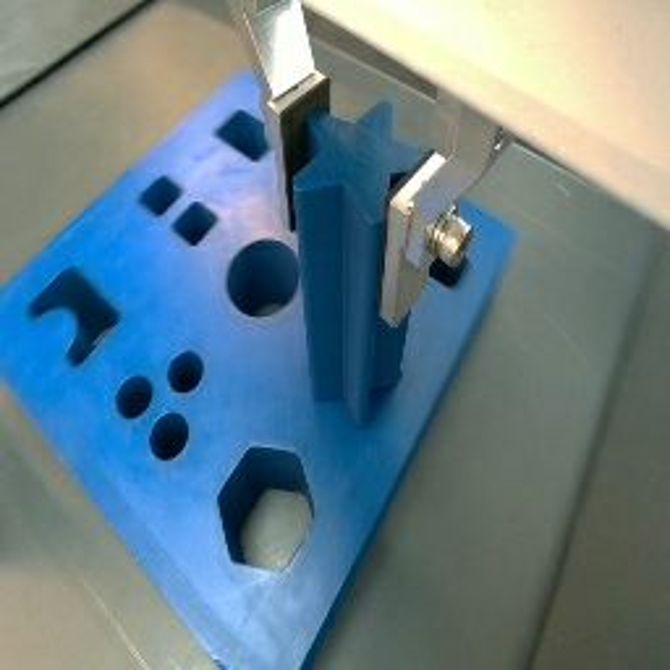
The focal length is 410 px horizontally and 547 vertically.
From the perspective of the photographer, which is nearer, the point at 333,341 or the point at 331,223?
the point at 331,223

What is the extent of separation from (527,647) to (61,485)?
0.865 feet

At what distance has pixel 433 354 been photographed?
21.2cm

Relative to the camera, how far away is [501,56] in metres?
0.068

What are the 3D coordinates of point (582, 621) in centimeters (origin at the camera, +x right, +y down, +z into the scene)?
(11.9, 10.0, 18.8)

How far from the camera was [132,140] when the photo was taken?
0.367 meters

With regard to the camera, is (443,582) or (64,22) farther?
(64,22)

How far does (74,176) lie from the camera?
348 mm

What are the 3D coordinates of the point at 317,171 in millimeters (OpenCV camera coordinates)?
(-3, -36, 121)

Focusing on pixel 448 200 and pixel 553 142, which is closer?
pixel 553 142

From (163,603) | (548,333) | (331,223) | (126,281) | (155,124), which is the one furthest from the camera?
(155,124)

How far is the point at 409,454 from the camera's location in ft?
0.627

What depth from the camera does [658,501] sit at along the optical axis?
0.649ft

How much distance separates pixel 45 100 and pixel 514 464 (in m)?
0.472

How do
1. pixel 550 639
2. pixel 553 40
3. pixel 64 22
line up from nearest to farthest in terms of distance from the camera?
pixel 553 40, pixel 550 639, pixel 64 22

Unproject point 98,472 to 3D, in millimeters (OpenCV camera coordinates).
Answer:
(-107, 48, 189)

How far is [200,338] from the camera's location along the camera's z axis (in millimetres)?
218

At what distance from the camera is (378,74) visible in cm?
39.7

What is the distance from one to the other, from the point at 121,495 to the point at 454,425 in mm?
183

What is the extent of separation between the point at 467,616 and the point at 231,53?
0.427 meters

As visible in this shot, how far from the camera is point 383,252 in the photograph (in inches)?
4.65

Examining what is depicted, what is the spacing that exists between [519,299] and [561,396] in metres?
0.058

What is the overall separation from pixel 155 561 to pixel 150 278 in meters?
0.119
